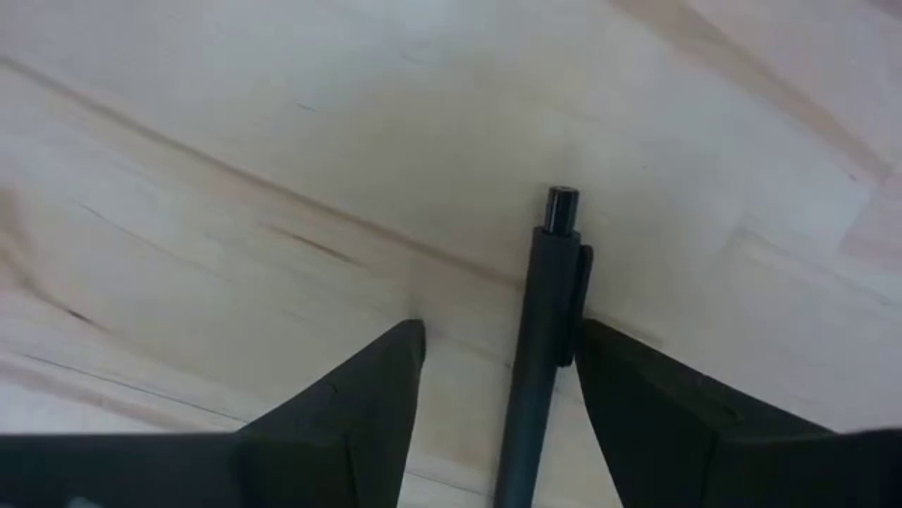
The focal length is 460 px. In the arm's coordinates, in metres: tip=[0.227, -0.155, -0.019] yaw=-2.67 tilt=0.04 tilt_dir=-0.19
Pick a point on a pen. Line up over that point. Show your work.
Pen: at (537, 370)
Spot straight below the gripper: (496, 334)
Error right in the image ≈ 0.008 m
Error up in the image ≈ -0.003 m
Image right, in the arm's axes = (cos(yaw), sin(yaw)) = (cos(-2.67), sin(-2.67)) = (-0.891, -0.454)
Image up, in the arm's axes = (-sin(yaw), cos(yaw)) = (0.454, -0.891)
Move = error right × image right + error up × image up = 0.008 × (-0.891, -0.454) + (-0.003) × (0.454, -0.891) = (-0.008, -0.001) m
New position = tip + move = (0.227, -0.155) + (-0.008, -0.001) = (0.219, -0.156) m
Length of the move = √((-0.008)² + (-0.001)²) = 0.008 m
Lined up to begin with (within 0.02 m)? 0.008 < 0.02, so yes
